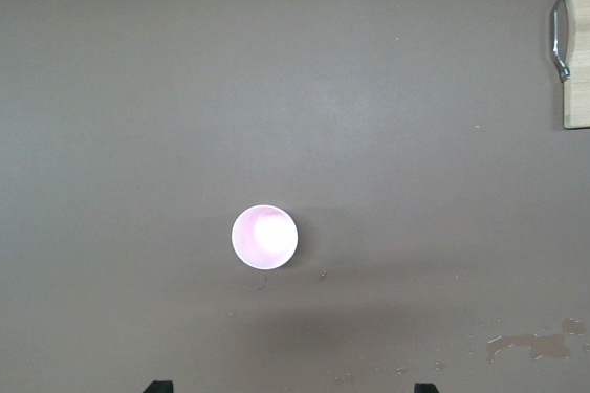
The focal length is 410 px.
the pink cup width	0.084m
